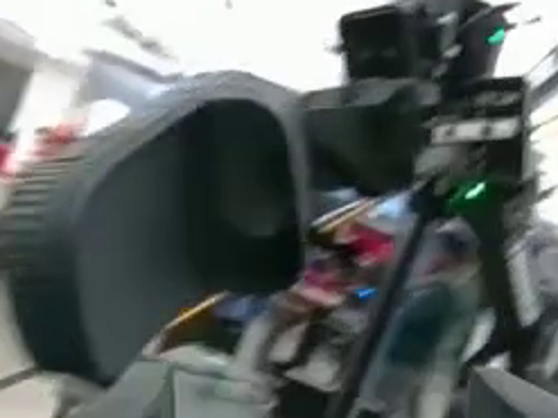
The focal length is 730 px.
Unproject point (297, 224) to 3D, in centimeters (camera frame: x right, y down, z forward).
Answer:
(0.9, 0.9, 39.2)

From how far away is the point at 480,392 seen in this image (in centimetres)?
10.0

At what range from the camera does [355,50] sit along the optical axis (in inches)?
17.66

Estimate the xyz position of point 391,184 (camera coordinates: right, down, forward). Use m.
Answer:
(0.060, -0.013, 0.399)

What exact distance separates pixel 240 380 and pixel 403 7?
1037mm

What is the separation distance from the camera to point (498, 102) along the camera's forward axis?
406mm

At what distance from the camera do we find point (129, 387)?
0.093 meters

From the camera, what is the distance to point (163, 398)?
9.1cm

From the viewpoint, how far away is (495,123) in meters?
0.395

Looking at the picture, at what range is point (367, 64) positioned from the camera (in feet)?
1.472

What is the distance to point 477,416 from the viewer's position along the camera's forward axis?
0.100m

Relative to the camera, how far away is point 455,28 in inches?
17.54

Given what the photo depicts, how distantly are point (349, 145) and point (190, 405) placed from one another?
830 mm

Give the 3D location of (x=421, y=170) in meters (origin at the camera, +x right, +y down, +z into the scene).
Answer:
(0.076, -0.020, 0.399)
